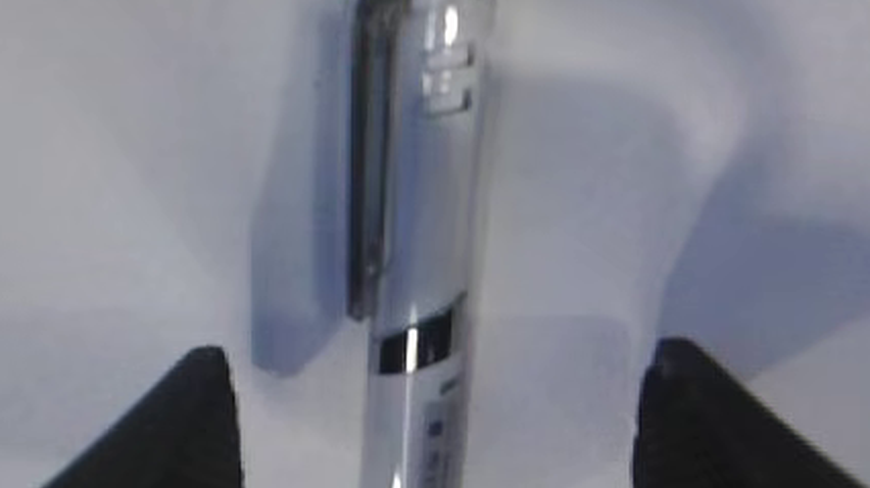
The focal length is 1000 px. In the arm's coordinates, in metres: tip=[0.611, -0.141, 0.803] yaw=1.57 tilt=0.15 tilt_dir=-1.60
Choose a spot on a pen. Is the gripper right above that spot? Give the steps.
Pen: at (425, 325)
Going straight down, the gripper lands at: (428, 371)
Error right in the image ≈ 0.000 m
Error up in the image ≈ 0.008 m
Image right, in the arm's axes = (cos(yaw), sin(yaw)) = (cos(1.57), sin(1.57)) = (0.001, 1.000)
Image up, in the arm's axes = (-sin(yaw), cos(yaw)) = (-1.000, 0.001)
Move = error right × image right + error up × image up = 0.000 × (0.001, 1.000) + 0.008 × (-1.000, 0.001) = (-0.008, 0.000) m
Goal = tip + move = (0.611, -0.141) + (-0.008, 0.000) = (0.603, -0.141) m
Length of the move = √((-0.008)² + 0.000²) = 0.008 m
Lined up (within 0.02 m)? 0.008 < 0.02, so yes
